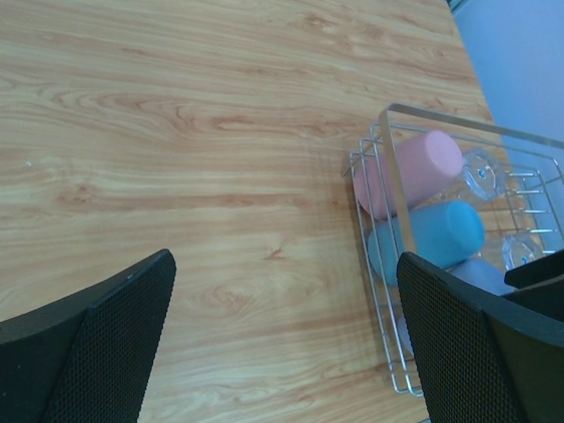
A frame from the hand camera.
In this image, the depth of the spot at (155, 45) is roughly 0.442 m.
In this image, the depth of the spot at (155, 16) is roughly 0.456 m.
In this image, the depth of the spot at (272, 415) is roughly 0.358 m.
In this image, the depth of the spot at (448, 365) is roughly 0.104 m.
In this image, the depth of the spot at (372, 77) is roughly 0.601 m.
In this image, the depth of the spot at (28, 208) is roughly 0.327 m.
